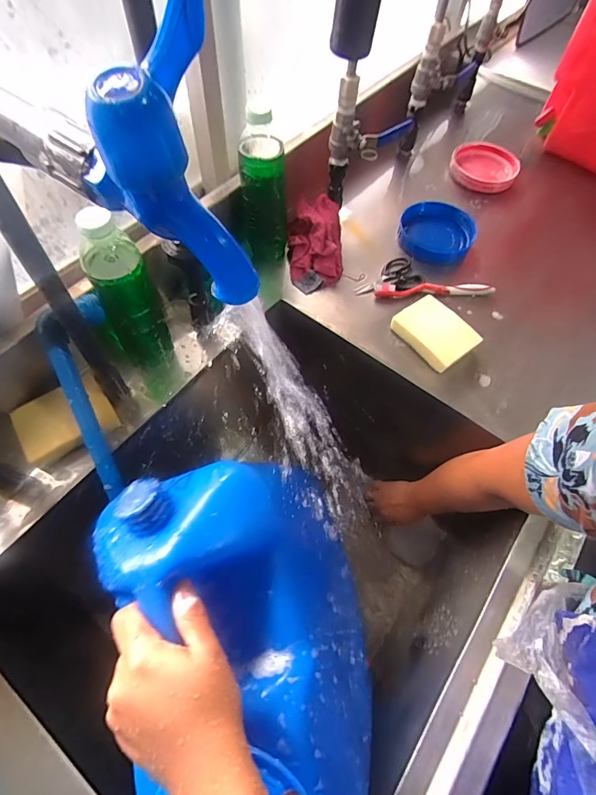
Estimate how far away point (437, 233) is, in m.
0.668
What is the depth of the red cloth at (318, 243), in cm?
64.5
